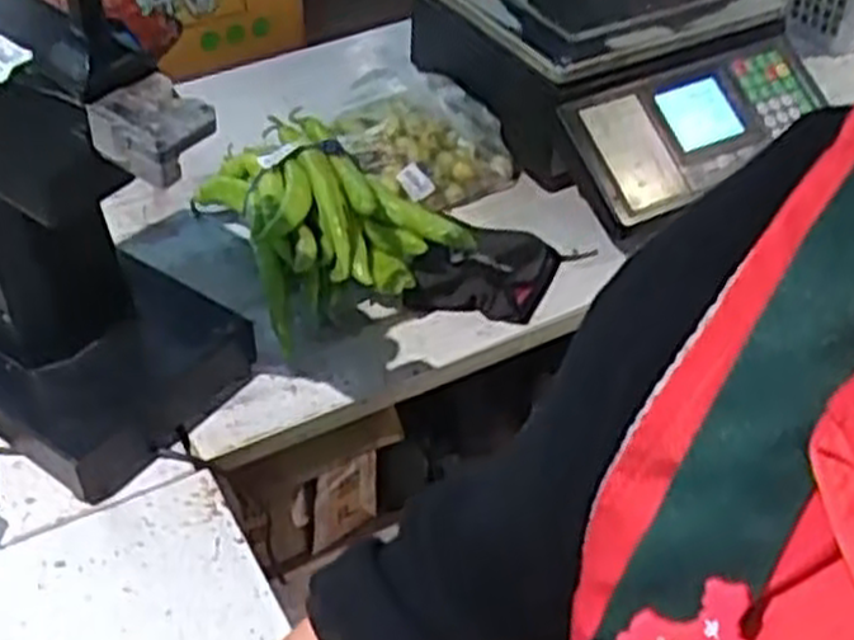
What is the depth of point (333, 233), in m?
0.956
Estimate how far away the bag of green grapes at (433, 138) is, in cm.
109.0
